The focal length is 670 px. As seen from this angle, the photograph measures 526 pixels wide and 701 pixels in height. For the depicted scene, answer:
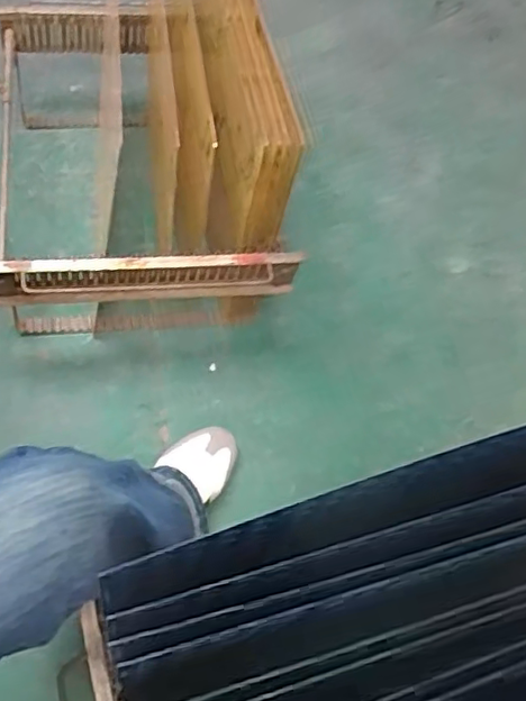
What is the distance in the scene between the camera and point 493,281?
1.20 meters

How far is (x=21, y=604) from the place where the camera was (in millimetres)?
438

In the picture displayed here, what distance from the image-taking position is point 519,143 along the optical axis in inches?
53.94

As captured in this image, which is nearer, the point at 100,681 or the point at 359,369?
the point at 100,681

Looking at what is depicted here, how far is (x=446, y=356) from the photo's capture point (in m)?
1.11

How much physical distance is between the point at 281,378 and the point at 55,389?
342mm

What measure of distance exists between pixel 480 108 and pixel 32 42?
920 mm

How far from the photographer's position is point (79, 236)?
3.661 feet

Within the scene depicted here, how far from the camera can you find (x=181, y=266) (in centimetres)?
85.9

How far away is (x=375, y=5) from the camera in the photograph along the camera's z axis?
1527 mm

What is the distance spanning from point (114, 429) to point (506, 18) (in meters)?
1.38

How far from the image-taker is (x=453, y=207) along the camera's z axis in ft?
4.10

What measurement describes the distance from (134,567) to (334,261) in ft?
2.63

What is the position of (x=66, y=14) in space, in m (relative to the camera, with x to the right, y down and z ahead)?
(-0.325, -0.560, 1.019)

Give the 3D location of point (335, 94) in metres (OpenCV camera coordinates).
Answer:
(0.149, -0.536, 1.364)

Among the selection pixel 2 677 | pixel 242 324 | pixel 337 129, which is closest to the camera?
pixel 2 677

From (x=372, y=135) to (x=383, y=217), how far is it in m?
0.21

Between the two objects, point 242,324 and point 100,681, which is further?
point 242,324

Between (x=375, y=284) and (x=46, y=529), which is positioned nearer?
(x=46, y=529)

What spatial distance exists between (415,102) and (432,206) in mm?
300

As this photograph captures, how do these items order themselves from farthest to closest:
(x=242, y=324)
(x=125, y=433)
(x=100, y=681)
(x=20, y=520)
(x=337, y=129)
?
(x=337, y=129) > (x=242, y=324) > (x=125, y=433) > (x=100, y=681) > (x=20, y=520)

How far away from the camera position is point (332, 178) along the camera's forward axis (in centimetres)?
124.4

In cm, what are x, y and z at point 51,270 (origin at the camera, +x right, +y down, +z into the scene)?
(-26.7, -10.2, 80.4)
